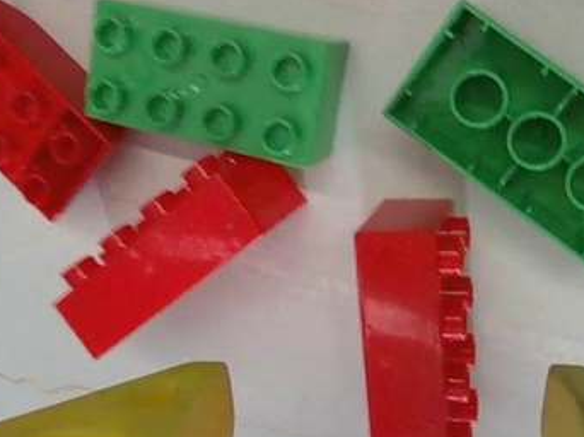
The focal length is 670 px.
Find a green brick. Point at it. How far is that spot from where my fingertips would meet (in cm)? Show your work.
Where the fingertips would meet: at (390, 395), depth ≈ 9.4 cm
Green brick: at (496, 108), depth ≈ 15.2 cm
Ahead = object depth - fingertip depth = 15.2 - 9.4 = 5.8 cm
Right of the fingertips ≈ 2.5 cm
Down from the fingertips ≈ -4.4 cm
Straight-line distance = √(ahead² + right² + down²) = √(5.8² + 2.5² + (-4.4)²) = 7.7 cm
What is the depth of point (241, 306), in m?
0.20
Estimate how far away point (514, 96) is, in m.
0.15
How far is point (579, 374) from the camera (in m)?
0.09
